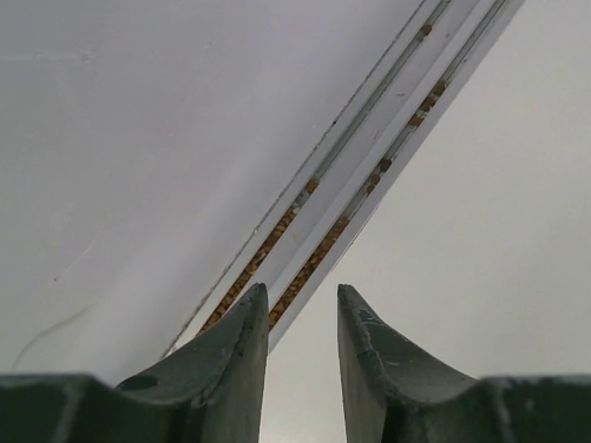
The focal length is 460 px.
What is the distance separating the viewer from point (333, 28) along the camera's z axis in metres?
0.256

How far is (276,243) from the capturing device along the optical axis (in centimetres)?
35.8

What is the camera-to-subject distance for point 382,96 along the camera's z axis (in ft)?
1.201

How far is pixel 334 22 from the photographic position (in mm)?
253

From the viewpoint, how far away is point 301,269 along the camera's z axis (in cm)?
32.5

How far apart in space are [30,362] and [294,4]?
0.640 ft

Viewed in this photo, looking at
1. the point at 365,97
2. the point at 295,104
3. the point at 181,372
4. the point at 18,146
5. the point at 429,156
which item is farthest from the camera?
the point at 365,97

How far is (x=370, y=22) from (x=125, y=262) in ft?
0.701

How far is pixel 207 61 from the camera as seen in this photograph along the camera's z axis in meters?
0.176

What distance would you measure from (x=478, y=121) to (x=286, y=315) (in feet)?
0.604

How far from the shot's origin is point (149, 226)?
0.715 feet

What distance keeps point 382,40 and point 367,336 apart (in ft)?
0.984

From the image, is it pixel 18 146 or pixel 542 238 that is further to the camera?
pixel 542 238

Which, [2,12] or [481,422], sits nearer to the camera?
[481,422]

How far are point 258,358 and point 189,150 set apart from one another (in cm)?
11.9

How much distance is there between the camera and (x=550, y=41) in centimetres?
30.6

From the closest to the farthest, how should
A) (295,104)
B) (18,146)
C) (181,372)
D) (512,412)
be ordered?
(512,412)
(181,372)
(18,146)
(295,104)

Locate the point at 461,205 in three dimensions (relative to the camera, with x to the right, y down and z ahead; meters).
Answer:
(0.109, -0.010, 0.298)

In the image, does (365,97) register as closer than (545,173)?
No

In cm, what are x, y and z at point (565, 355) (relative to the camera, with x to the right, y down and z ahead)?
(16.7, 8.3, 27.4)

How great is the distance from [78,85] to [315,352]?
0.219m

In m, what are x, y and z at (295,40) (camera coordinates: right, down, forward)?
(0.000, -0.088, 0.226)

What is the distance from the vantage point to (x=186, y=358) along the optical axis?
0.286ft
